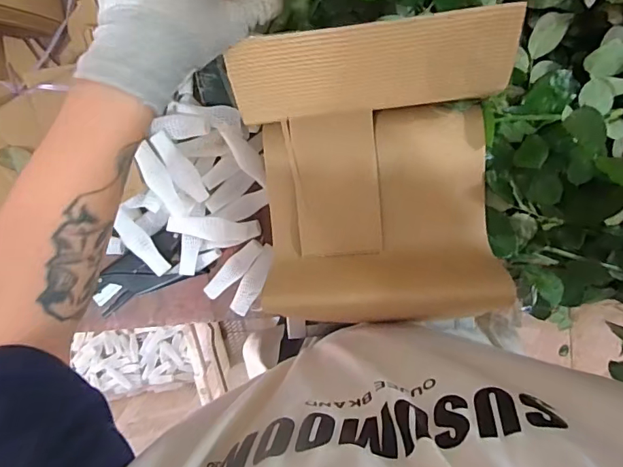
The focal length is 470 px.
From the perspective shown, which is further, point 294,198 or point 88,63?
point 294,198

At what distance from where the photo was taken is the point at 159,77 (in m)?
0.29

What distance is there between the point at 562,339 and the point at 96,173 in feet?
5.06

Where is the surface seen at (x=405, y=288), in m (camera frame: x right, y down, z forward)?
(0.088, 0.052, 0.441)

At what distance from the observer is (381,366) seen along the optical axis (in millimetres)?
372

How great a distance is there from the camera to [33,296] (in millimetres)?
288

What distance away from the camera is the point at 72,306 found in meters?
0.31

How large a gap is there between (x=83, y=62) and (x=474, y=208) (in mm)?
352

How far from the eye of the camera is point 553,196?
1.451 feet

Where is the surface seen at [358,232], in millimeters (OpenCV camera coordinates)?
(46, -1, 458)

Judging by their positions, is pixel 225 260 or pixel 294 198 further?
pixel 225 260

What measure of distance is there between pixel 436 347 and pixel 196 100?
371mm

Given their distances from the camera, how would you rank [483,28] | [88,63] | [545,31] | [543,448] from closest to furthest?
[543,448], [88,63], [483,28], [545,31]

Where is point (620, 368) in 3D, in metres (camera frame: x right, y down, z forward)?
(0.339, 0.148, 0.518)

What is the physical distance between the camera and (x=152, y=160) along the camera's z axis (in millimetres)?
516

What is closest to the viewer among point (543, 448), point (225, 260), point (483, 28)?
point (543, 448)

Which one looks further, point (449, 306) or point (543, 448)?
point (449, 306)

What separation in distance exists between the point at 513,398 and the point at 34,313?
0.30 meters

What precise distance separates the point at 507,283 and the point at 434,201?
10.4 centimetres

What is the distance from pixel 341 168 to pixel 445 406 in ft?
0.78

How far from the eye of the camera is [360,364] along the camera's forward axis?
38.4 cm

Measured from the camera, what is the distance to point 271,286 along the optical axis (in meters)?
0.47

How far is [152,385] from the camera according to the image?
1523 millimetres
